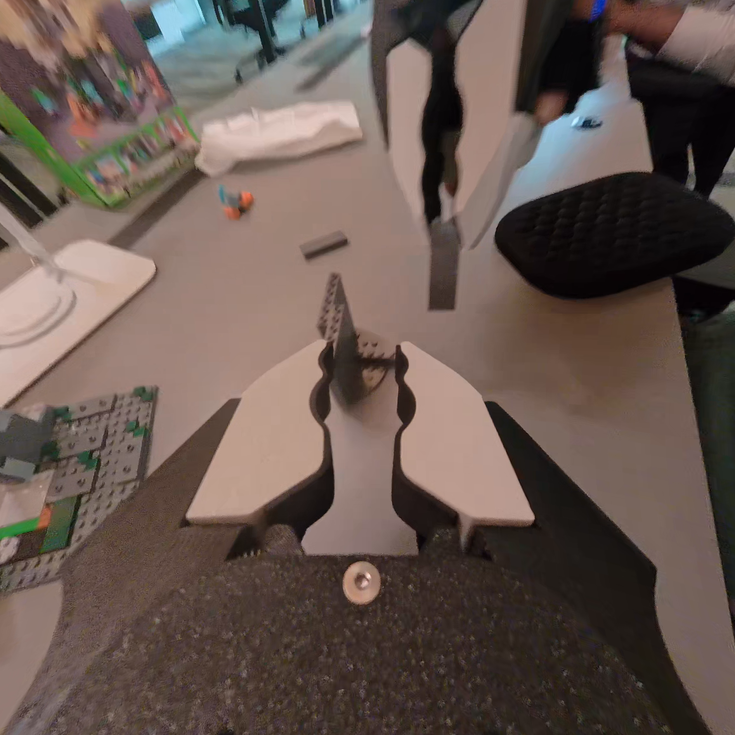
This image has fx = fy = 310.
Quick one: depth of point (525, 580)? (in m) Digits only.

0.050

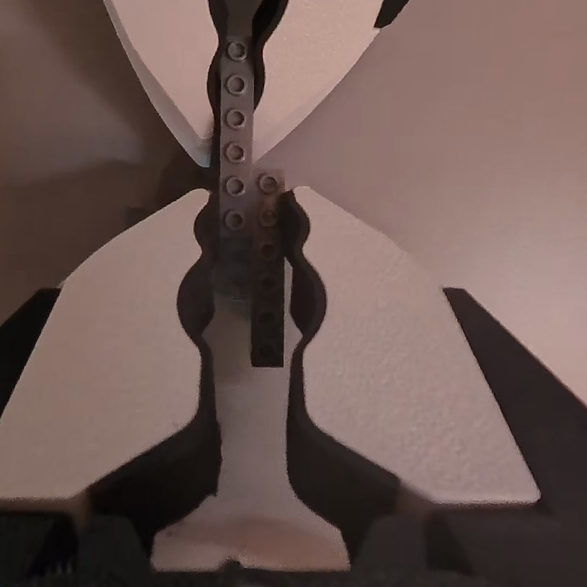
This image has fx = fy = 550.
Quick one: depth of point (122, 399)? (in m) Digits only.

0.075

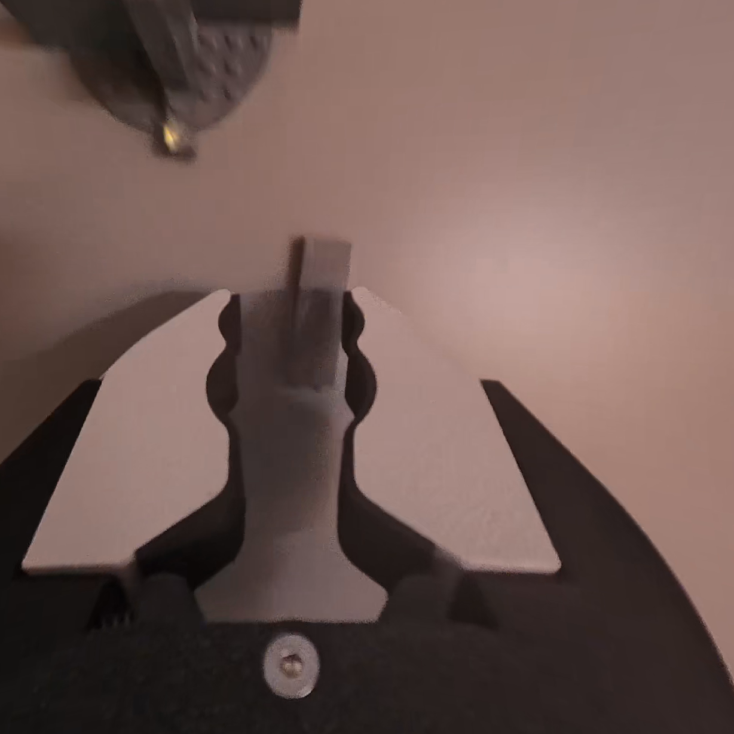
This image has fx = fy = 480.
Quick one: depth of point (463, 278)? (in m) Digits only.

0.172

